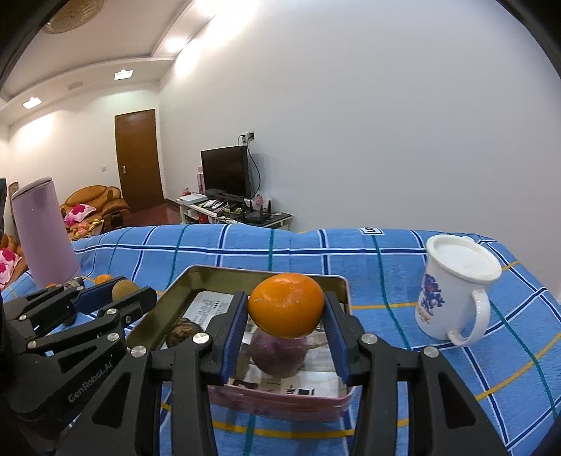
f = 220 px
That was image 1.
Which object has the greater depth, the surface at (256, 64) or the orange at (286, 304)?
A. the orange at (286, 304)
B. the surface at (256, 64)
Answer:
B. the surface at (256, 64)
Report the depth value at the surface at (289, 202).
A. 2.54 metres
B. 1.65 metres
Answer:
B. 1.65 metres
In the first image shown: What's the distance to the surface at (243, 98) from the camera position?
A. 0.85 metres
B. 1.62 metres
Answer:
B. 1.62 metres
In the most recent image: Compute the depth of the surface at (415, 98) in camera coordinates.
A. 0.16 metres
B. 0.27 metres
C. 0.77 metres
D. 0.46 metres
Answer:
C. 0.77 metres
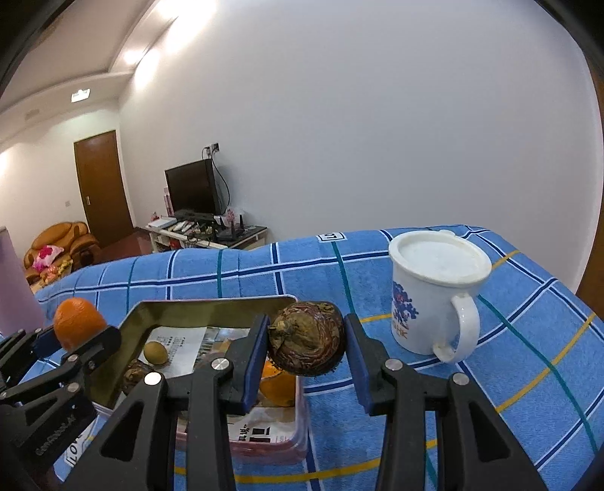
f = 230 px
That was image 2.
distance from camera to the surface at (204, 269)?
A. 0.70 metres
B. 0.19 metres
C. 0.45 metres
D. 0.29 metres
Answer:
D. 0.29 metres
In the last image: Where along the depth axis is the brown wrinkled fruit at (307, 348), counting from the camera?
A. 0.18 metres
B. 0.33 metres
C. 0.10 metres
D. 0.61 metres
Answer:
C. 0.10 metres
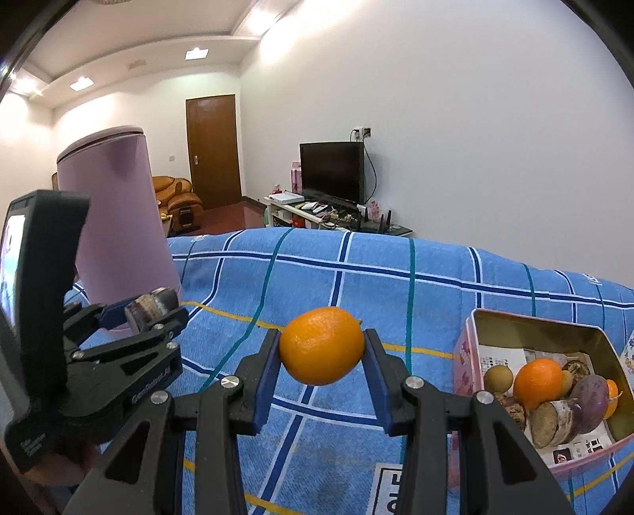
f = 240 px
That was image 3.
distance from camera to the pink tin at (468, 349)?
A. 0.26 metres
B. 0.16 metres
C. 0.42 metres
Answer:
B. 0.16 metres
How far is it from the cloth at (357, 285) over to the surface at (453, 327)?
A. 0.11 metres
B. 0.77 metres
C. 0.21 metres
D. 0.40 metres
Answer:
A. 0.11 metres
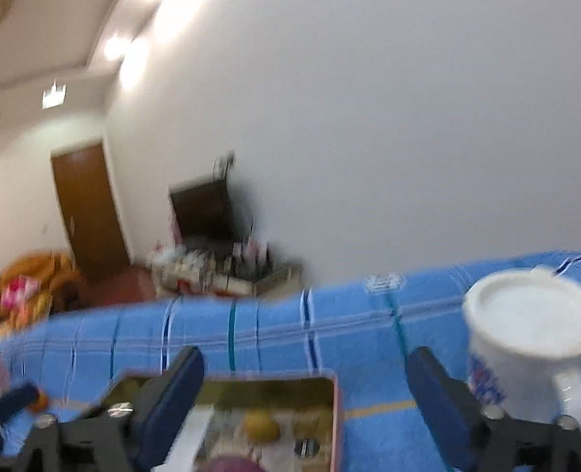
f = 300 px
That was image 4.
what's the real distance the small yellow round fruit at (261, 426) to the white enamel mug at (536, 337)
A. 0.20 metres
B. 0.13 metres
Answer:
A. 0.20 metres
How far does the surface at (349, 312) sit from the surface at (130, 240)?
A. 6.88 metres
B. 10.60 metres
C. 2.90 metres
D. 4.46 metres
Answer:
D. 4.46 metres
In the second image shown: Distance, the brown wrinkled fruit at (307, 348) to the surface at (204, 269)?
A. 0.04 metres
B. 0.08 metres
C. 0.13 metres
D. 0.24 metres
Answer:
D. 0.24 metres
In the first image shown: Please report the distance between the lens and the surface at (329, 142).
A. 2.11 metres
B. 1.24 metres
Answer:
B. 1.24 metres
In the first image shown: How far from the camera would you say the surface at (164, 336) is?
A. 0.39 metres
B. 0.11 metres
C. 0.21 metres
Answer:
C. 0.21 metres
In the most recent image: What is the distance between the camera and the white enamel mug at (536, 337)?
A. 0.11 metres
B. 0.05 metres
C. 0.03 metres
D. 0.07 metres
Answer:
A. 0.11 metres
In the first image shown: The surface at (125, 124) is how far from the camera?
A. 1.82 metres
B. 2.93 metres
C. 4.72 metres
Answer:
B. 2.93 metres
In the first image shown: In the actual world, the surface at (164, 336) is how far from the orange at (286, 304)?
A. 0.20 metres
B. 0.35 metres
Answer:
A. 0.20 metres
